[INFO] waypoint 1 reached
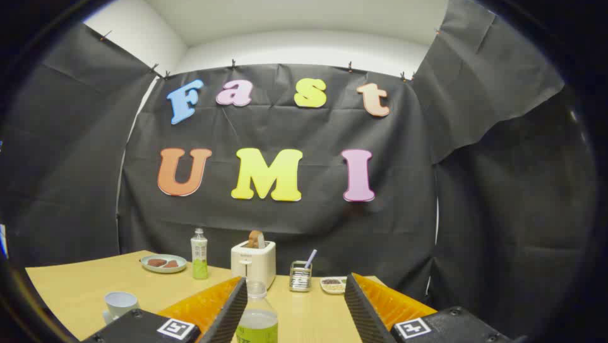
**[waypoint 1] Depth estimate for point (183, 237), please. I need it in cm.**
81.4 cm

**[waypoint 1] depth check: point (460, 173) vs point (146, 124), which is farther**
point (146, 124)

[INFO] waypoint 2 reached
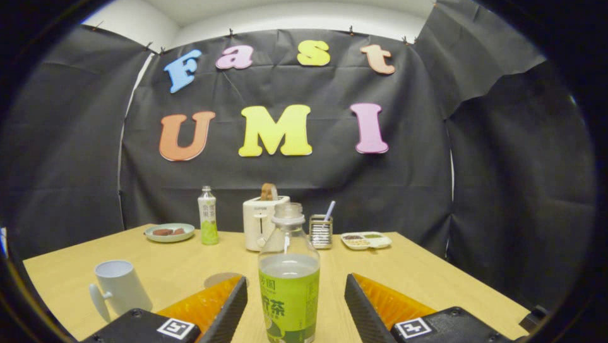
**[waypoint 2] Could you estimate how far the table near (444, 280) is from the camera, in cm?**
28.0 cm

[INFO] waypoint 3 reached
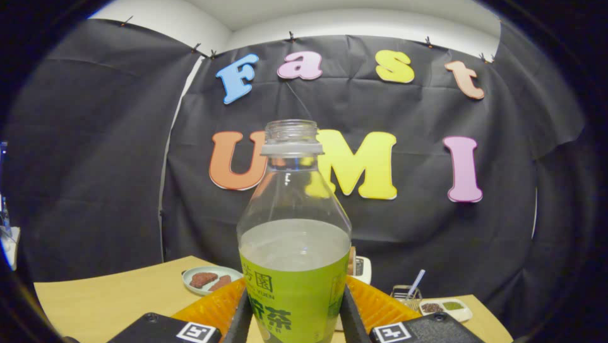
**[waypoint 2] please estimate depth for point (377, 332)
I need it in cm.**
6.0 cm

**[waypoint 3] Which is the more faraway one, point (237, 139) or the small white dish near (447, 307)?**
point (237, 139)

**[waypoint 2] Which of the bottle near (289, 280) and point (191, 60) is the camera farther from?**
point (191, 60)

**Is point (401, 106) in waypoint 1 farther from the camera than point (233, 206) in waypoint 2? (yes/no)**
yes

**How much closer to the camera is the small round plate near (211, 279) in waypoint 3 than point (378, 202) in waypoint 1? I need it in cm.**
38.3 cm

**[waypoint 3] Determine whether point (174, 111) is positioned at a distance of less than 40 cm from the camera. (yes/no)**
no

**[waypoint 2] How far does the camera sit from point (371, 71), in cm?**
92.8 cm

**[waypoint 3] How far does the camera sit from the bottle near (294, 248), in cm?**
8.5 cm

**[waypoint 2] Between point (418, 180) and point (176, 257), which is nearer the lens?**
point (176, 257)

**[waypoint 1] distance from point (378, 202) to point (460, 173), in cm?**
43.8 cm

